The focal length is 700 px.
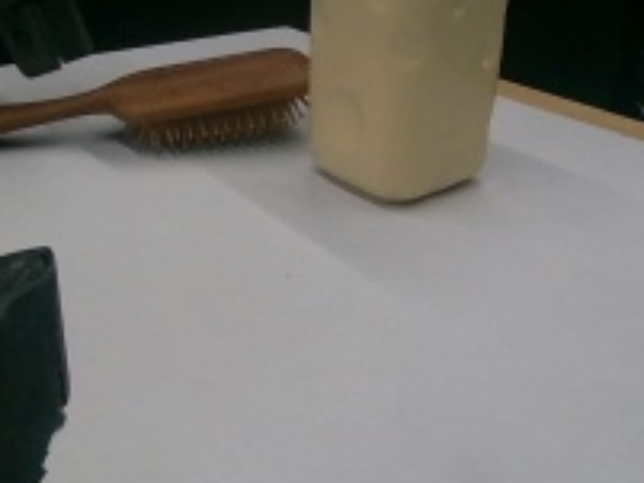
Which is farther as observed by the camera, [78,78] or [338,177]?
[78,78]

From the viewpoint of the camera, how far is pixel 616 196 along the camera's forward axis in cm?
39.0

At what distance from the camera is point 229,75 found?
0.438 meters

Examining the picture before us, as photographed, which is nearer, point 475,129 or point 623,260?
point 623,260

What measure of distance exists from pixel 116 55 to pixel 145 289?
383mm

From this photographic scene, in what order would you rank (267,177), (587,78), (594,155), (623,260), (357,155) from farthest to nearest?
(587,78), (594,155), (267,177), (357,155), (623,260)

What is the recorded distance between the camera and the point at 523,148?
1.484ft

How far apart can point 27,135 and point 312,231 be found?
0.216m

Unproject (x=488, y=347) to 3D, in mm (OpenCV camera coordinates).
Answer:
(63, 40, 266)

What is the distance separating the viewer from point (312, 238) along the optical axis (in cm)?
33.8

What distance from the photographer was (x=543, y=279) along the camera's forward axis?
0.311 metres

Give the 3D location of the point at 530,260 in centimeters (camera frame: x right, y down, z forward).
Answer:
(9.7, 0.9, 32.6)

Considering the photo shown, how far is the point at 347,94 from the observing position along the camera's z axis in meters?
0.356

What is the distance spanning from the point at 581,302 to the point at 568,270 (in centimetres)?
2.6

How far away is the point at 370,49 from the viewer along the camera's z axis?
33.3cm

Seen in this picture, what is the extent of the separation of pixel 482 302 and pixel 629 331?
58 mm

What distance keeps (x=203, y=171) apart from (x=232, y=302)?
0.135m

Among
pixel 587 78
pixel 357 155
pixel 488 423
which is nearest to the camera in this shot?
pixel 488 423

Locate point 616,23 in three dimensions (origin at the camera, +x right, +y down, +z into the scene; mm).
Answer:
(654, -485, 1535)

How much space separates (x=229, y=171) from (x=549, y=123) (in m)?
0.240

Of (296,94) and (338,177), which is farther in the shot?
(296,94)

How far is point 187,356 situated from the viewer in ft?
0.842

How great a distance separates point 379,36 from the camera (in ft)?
1.070
